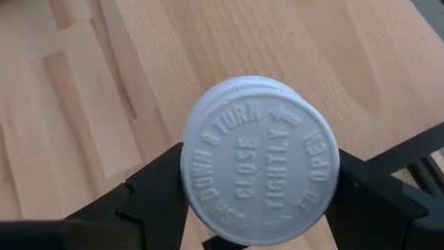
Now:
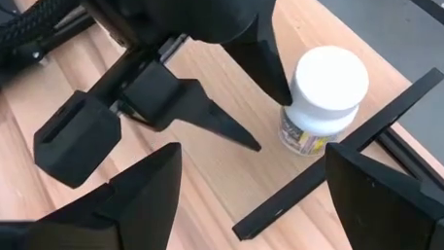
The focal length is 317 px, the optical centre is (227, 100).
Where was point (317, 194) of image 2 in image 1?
hidden
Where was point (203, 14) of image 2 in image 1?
moved
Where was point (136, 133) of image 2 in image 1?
[119, 88]
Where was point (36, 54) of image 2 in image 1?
out of view
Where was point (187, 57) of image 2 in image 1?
[192, 1]
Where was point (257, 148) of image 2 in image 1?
moved
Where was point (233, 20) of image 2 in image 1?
moved
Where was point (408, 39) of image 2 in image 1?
hidden
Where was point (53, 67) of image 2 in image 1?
out of view
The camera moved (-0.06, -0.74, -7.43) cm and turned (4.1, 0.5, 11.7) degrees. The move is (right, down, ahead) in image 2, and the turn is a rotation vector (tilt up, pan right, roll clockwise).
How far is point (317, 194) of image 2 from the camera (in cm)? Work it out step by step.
Match in image 1: hidden, so can't triangulate
Depth ≈ 39.1 cm
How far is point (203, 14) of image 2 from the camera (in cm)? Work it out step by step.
Match in image 1: it moved, so can't triangulate
Depth ≈ 10.7 cm
